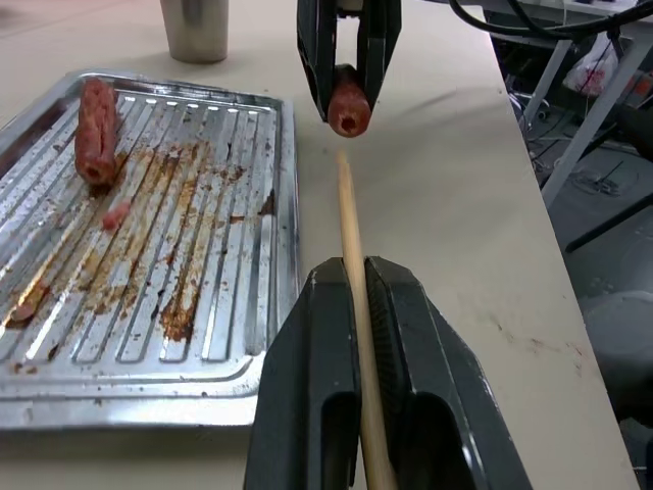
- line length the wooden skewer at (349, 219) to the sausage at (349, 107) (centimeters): 5
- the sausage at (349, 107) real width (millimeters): 16
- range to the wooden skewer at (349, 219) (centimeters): 13
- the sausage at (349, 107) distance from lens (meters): 0.15
